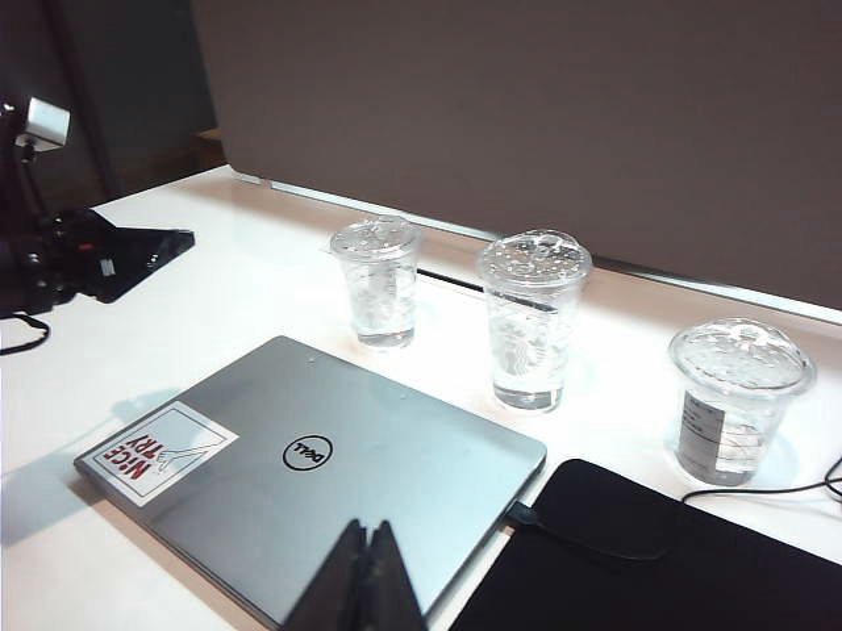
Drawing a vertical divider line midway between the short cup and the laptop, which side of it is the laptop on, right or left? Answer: left
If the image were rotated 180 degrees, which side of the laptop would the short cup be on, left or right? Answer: left
